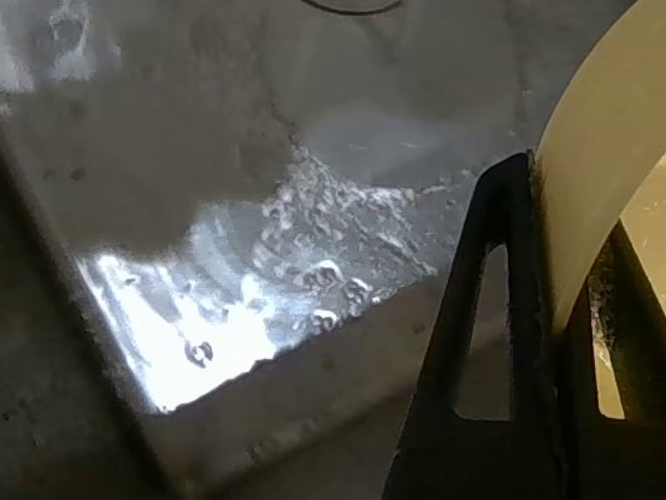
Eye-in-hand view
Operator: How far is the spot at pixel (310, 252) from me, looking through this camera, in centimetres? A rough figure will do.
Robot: 47 centimetres
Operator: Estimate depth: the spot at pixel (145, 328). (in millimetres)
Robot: 464 millimetres
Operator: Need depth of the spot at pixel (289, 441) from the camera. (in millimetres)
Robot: 461 millimetres
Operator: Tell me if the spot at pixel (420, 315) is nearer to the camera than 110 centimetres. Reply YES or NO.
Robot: YES
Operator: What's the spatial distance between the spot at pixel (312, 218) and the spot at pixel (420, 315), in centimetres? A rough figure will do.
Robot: 9 centimetres
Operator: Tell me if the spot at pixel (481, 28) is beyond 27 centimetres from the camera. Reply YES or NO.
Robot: YES
